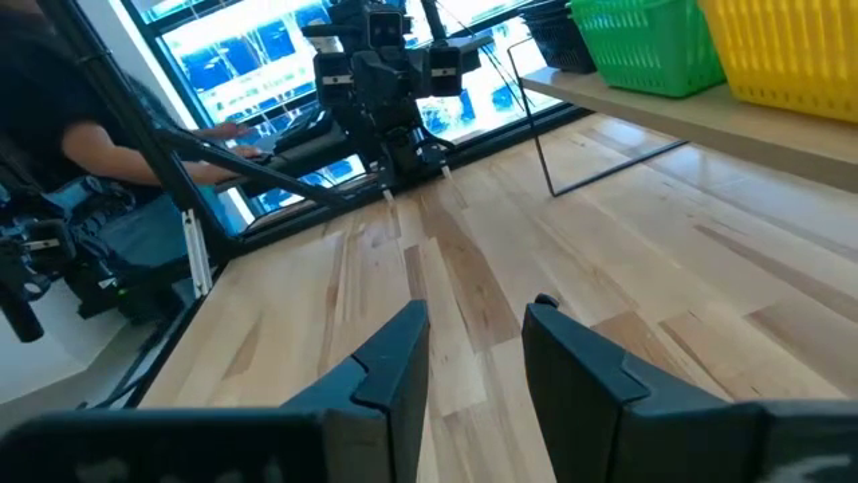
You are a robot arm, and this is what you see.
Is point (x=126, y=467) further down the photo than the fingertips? Yes
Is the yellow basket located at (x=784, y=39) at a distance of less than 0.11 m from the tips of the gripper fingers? No
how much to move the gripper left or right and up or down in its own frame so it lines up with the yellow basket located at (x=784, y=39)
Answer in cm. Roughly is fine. 13 cm right, 7 cm up
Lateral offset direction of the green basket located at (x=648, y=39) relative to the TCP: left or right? Right
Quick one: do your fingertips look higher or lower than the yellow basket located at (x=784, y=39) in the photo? Lower
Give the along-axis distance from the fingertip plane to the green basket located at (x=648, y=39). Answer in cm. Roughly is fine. 18 cm
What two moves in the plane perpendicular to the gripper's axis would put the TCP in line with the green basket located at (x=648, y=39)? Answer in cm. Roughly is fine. 11 cm right, 8 cm up
